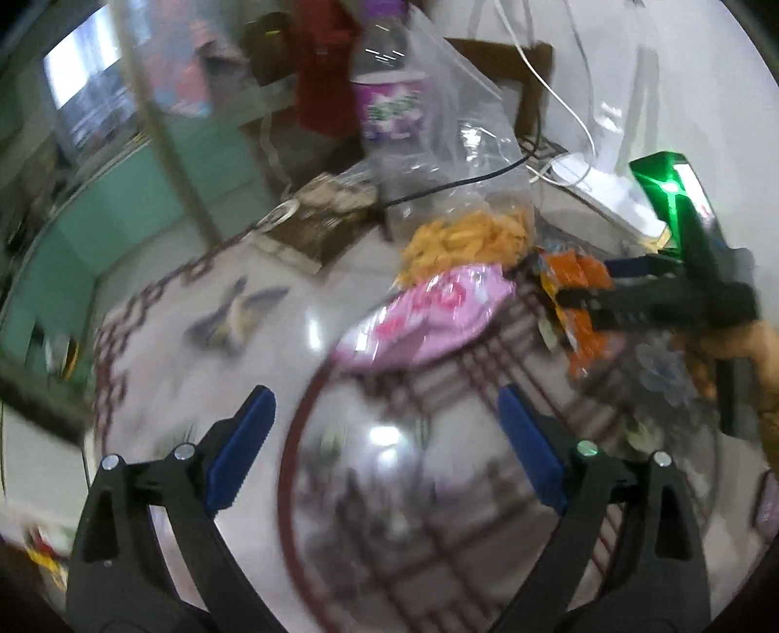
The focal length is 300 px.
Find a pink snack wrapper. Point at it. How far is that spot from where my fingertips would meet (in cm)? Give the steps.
Where the fingertips would meet: at (387, 383), depth ≈ 13.1 cm
Pink snack wrapper: at (444, 313), depth ≈ 23.3 cm
Ahead = object depth − fingertip depth = 23.3 − 13.1 = 10.2 cm
Right of the fingertips ≈ 4.5 cm
Down from the fingertips ≈ -2.9 cm
Distance = √(ahead² + right² + down²) = √(10.2² + 4.5² + (-2.9)²) = 11.5 cm
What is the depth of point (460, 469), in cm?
18.9
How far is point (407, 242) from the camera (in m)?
0.267
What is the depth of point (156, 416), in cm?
22.5
